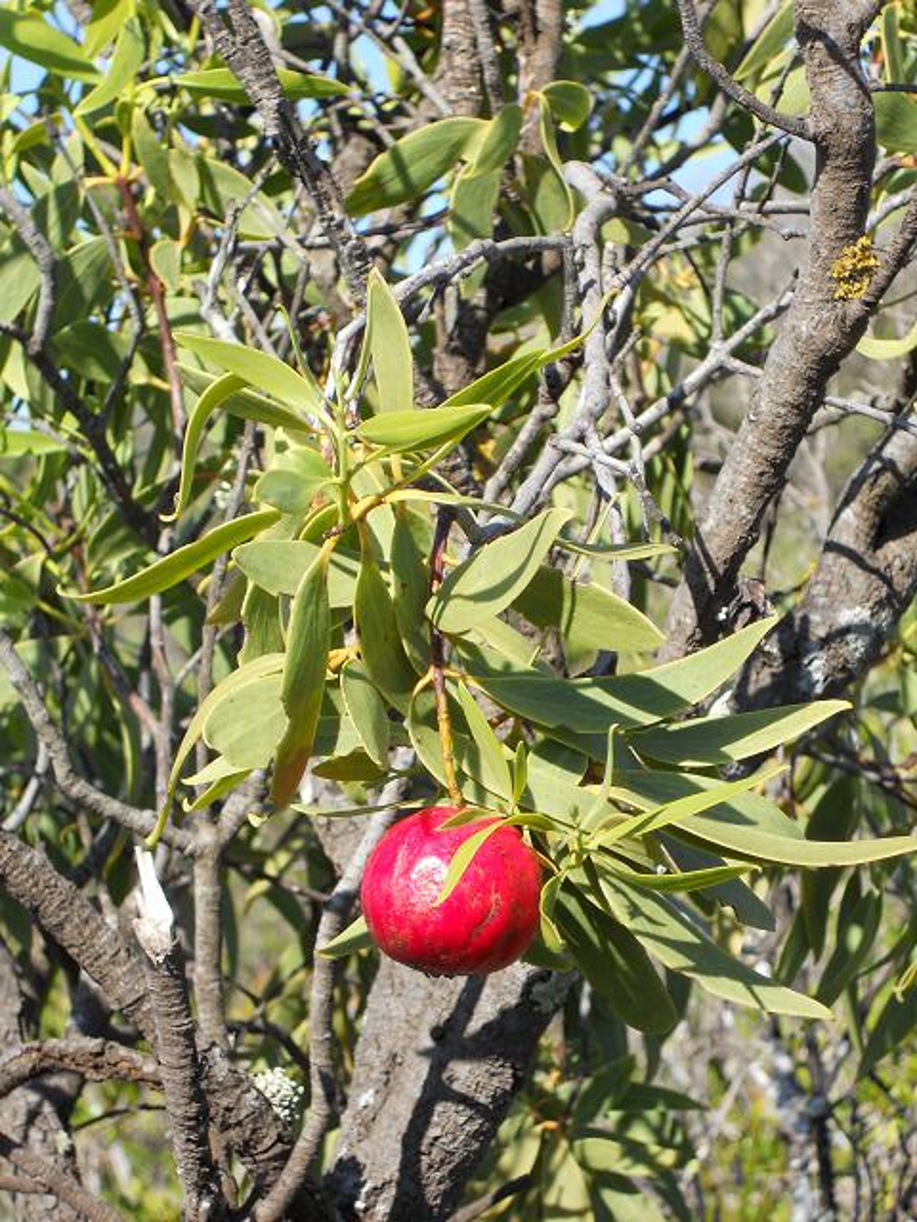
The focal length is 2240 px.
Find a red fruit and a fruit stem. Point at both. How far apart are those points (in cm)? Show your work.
Red fruit: pixel (469, 907), depth ≈ 33.8 cm
Fruit stem: pixel (438, 657), depth ≈ 35.5 cm
Difference in the image plane ≈ 3.8 cm
Depth difference = 35.5 - 33.8 = 1.7 cm
Straight-line distance = sqrt(difference in the image plane^2 + depth difference^2) = sqrt(3.8^2 + 1.7^2) = 4.2 cm
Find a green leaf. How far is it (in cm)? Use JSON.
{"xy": [618, 690], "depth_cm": 35.5}
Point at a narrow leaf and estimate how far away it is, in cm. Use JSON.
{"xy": [302, 678], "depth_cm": 32.7}
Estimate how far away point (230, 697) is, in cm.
34.2
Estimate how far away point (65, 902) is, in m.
0.456
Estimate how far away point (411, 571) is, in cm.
34.8
